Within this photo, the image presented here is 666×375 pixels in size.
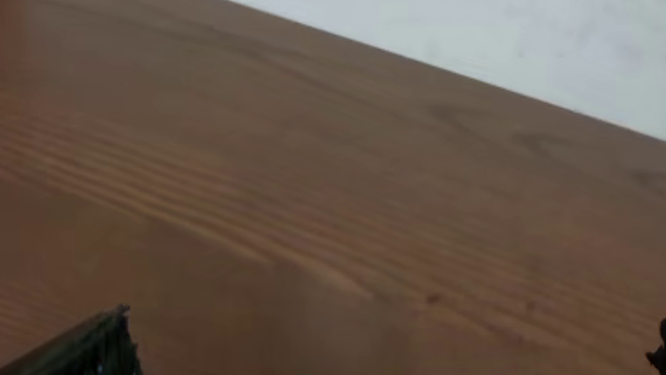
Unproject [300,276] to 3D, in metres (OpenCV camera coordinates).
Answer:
(-0.017, 0.050, 0.328)

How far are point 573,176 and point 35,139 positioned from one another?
1.339 feet

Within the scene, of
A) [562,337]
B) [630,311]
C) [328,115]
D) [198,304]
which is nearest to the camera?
[198,304]

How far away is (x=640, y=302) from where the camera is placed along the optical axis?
36.0cm

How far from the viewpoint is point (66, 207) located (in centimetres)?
33.9

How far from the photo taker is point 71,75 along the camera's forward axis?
449 mm

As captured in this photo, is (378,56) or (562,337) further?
(378,56)

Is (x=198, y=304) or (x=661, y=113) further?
(x=661, y=113)

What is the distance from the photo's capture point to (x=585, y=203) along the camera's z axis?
0.443m

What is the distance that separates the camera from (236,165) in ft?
1.306

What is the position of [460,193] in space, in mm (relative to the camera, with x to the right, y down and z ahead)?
(97, 5, 420)

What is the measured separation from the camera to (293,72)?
1.721 ft

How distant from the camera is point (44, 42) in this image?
481 millimetres

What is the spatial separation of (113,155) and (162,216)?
0.215 feet

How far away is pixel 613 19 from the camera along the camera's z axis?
521 mm

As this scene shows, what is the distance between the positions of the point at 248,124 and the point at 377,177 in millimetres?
108

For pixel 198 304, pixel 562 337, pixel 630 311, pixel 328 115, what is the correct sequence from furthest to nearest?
pixel 328 115, pixel 630 311, pixel 562 337, pixel 198 304

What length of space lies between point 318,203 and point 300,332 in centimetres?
10.5

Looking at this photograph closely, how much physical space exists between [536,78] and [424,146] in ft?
0.653

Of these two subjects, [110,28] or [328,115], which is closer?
[328,115]

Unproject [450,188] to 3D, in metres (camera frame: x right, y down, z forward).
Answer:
(0.090, 0.001, 0.424)

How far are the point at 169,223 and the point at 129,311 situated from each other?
6.5 centimetres

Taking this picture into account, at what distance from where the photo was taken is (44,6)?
0.532 m
